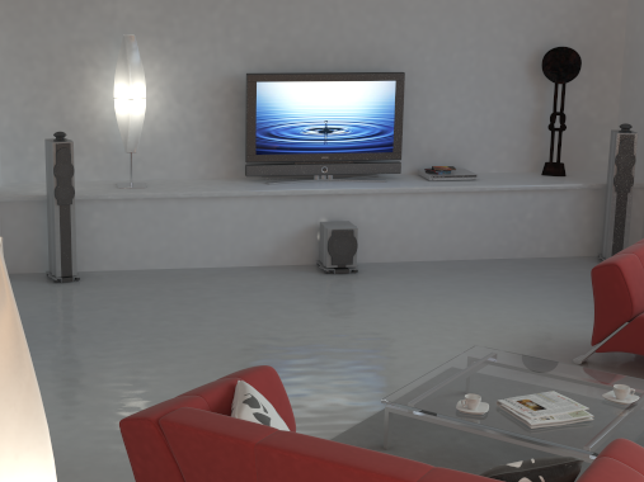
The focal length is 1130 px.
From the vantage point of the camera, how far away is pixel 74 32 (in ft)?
30.3

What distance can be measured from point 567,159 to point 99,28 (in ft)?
14.3

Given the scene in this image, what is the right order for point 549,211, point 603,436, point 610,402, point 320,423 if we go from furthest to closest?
point 549,211, point 320,423, point 610,402, point 603,436

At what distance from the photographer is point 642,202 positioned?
33.0ft

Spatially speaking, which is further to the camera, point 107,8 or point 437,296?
point 107,8

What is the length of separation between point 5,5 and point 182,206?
7.20 feet

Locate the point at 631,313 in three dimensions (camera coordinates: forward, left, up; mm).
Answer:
(6900, -1833, -435)

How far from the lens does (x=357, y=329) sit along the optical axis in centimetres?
775

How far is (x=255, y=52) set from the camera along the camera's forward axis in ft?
31.5

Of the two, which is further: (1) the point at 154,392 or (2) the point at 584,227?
(2) the point at 584,227

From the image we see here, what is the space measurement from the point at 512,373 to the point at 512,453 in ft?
1.62

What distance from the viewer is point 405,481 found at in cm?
367

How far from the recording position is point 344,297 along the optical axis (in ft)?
28.0

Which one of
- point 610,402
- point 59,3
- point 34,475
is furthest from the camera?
point 59,3

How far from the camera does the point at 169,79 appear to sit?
374 inches

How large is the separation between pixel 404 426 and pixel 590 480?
228cm

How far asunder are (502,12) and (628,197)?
1.94 metres

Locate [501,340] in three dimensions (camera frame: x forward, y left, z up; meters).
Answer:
(7.60, -1.18, -0.66)

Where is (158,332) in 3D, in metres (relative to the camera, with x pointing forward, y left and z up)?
(7.53, 1.10, -0.62)

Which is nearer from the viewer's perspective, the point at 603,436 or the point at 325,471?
the point at 325,471

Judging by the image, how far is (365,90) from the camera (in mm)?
9651

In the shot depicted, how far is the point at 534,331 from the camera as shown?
7819 mm

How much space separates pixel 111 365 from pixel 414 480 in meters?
3.54
